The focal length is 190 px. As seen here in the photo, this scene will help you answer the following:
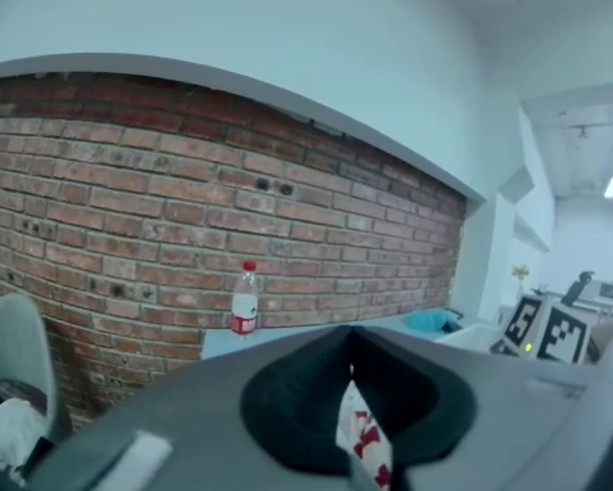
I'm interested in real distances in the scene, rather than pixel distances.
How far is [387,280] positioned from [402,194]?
380 millimetres

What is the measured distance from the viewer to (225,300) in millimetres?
568

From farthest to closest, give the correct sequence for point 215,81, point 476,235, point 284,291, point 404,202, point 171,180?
point 476,235
point 404,202
point 284,291
point 171,180
point 215,81

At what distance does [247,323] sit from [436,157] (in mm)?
866

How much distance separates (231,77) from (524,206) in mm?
2237

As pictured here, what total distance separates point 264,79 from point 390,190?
58.7 centimetres

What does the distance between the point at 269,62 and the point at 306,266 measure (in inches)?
23.48

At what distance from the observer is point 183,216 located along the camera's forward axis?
0.502 meters

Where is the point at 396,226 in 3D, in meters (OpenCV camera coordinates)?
(0.375, -0.077, 0.749)

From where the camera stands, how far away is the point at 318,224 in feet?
2.075

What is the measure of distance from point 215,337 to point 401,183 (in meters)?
0.871

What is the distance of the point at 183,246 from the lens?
513 millimetres

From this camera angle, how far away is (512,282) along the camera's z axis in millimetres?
1064

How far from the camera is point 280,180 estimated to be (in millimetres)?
573

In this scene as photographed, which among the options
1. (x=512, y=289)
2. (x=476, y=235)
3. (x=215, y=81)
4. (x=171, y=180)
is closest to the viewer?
(x=215, y=81)

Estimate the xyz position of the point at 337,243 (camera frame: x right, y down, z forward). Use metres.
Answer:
(0.106, -0.006, 0.666)

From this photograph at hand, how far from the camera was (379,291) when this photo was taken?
763 millimetres

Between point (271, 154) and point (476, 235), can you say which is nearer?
point (271, 154)

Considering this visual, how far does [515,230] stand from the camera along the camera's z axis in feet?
4.254

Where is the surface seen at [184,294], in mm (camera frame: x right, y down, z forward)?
(-353, 142, 528)

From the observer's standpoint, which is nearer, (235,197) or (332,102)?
(332,102)

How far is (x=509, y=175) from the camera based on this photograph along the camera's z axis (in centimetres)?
65.2

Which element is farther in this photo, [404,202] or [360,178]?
[404,202]
